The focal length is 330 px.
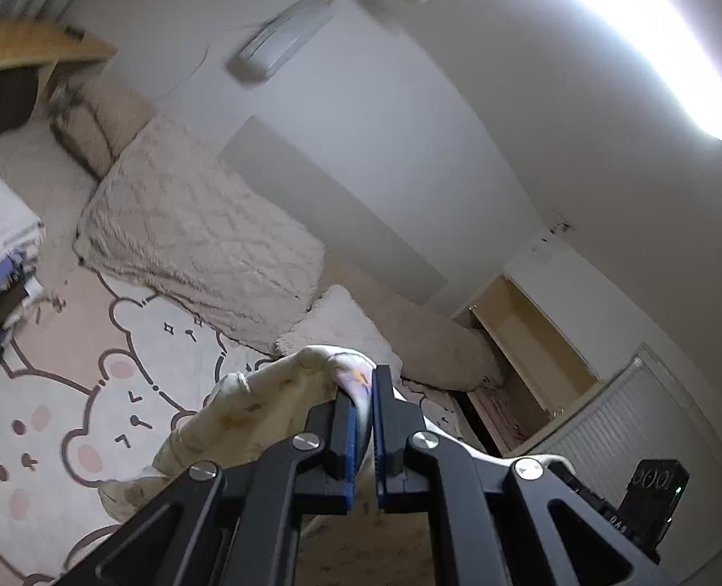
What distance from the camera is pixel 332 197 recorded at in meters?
1.17

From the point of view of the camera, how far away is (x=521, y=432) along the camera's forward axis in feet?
4.35

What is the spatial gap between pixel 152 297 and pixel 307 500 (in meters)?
0.77

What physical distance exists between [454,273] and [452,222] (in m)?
0.28

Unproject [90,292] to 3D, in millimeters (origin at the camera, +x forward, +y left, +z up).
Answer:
(530, 571, 0)

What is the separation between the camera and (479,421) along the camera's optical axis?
1425 millimetres

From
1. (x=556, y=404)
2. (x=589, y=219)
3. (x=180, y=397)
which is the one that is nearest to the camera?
(x=180, y=397)

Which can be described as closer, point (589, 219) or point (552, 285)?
point (589, 219)

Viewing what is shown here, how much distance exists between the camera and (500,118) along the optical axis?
40.16 inches

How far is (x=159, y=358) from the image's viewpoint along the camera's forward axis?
0.59 meters

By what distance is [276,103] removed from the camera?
3.028ft

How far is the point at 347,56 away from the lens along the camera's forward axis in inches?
34.67

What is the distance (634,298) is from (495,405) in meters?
0.85

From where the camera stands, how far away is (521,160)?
1.17 m

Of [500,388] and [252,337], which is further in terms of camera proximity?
[500,388]

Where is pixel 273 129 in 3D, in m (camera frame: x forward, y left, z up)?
(0.971, 0.289, 0.538)

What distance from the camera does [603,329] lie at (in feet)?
3.76

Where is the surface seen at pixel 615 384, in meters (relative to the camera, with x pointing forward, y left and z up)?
(1.013, -1.026, -0.374)

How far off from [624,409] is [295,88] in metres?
1.69

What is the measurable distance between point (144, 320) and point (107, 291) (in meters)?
0.11

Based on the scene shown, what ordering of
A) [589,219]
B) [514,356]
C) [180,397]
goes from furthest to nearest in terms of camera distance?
[514,356]
[589,219]
[180,397]

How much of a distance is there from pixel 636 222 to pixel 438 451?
115.7 centimetres

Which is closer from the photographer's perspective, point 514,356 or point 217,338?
point 217,338
